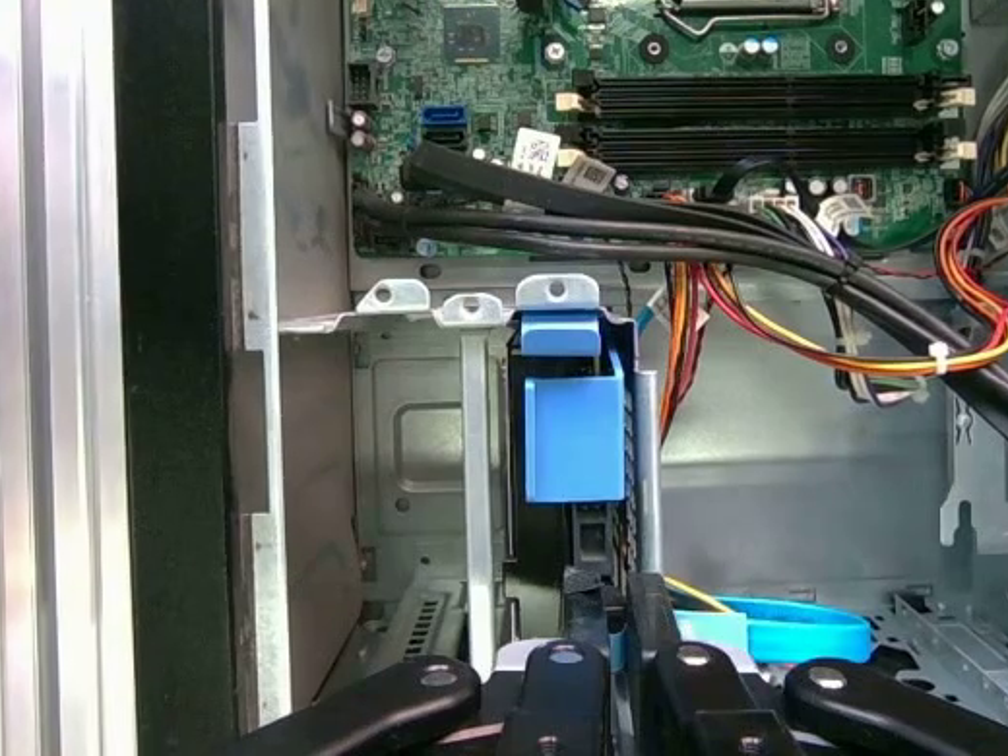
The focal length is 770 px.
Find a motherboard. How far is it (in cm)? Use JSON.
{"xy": [638, 10], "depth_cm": 30.0}
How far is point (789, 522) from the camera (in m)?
0.320
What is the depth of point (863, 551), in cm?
32.1
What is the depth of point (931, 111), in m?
0.295
